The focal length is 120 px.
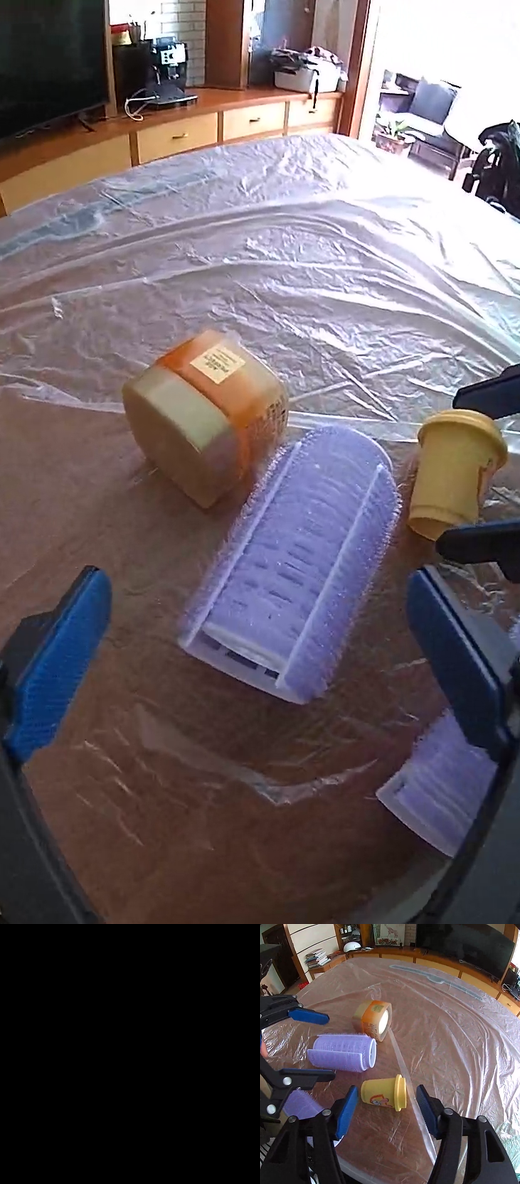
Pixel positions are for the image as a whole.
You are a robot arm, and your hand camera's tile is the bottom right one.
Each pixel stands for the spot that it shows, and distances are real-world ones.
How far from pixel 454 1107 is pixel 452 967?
1564 mm

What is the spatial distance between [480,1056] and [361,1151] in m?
0.203

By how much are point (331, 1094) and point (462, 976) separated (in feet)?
5.429

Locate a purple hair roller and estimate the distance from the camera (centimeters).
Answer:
(343, 1053), 11.5 centimeters

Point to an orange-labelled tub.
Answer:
[373,1020]

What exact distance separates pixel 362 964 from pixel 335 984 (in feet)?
0.414

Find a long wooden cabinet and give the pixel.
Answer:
(453,967)

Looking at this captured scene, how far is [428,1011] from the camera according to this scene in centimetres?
18.9

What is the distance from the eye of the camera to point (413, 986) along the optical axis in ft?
0.740

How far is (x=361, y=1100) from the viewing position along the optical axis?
12.8 cm

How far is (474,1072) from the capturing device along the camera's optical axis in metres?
0.138

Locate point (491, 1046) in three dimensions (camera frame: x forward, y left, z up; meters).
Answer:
(0.158, -0.174, 0.015)

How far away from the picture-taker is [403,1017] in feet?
0.601

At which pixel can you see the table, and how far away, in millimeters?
[463,1027], 174 millimeters

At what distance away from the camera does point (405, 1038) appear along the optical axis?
165mm

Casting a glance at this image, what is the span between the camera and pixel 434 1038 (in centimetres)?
16.4

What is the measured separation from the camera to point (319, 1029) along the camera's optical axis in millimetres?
178

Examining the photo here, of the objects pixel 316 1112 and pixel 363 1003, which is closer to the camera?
pixel 316 1112

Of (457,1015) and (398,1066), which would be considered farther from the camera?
(457,1015)

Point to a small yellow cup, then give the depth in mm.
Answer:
(383,1093), 106 mm

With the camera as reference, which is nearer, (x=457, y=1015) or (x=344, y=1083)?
(x=344, y=1083)

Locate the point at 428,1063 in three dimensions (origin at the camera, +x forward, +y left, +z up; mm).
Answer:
(147, -48, -12)
